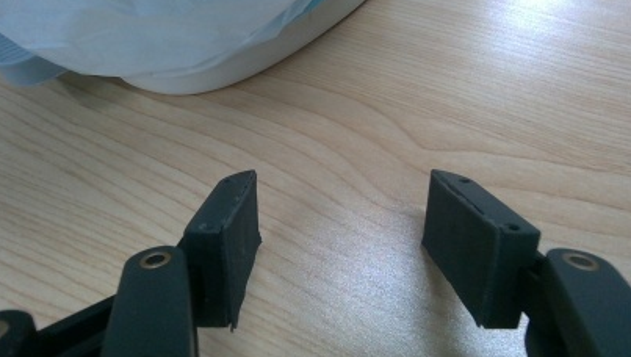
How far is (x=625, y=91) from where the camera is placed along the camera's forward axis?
13.3 centimetres

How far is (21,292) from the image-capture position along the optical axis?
0.109m

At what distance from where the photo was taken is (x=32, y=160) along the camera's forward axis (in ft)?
0.449

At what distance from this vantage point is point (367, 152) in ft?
0.418

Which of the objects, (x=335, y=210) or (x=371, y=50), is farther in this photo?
(x=371, y=50)

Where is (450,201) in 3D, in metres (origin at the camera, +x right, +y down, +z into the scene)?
(0.032, 0.005, 0.080)

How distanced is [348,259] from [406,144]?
0.049m

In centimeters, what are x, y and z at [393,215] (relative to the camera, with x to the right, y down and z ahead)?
(2.6, 1.2, 11.4)

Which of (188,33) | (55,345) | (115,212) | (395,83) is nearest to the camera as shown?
(55,345)

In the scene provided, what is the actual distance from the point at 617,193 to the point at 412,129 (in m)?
0.069

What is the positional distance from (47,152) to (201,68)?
0.262 feet

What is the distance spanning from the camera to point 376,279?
0.340 ft

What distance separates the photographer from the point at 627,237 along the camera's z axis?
10.5 cm

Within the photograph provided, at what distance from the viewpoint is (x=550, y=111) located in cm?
13.1

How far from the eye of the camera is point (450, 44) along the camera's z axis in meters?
0.154

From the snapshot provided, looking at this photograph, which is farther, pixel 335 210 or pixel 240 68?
pixel 240 68

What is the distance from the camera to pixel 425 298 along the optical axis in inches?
3.93

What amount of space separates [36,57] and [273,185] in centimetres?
9.8

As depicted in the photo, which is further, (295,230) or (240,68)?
(240,68)

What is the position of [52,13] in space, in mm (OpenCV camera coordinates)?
(-69, -43, 88)

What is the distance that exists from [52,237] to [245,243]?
8.5cm

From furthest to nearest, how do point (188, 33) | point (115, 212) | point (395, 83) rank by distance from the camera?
point (395, 83), point (115, 212), point (188, 33)

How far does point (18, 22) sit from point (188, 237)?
0.087m
